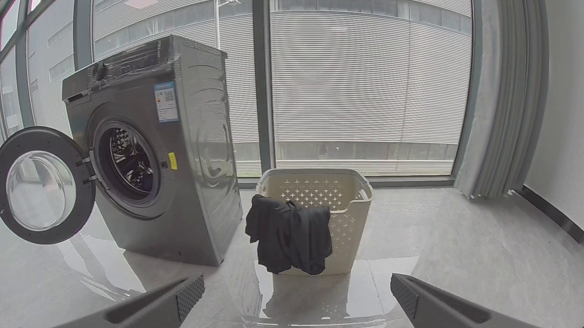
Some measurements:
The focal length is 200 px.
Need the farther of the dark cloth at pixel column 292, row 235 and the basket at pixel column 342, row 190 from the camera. basket
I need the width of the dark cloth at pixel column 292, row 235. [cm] 27
